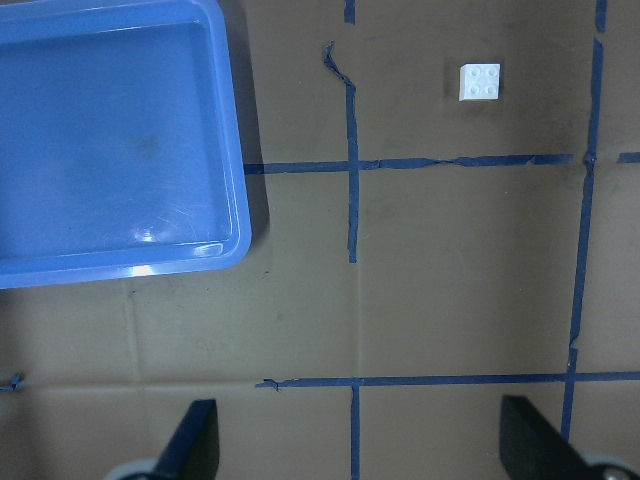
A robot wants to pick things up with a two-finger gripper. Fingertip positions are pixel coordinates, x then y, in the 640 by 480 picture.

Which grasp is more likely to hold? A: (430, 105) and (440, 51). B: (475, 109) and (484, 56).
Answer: B

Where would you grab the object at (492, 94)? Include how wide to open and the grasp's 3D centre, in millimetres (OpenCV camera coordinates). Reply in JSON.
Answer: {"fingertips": [[448, 83], [505, 82]], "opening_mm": 54, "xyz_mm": [149, -151, 446]}

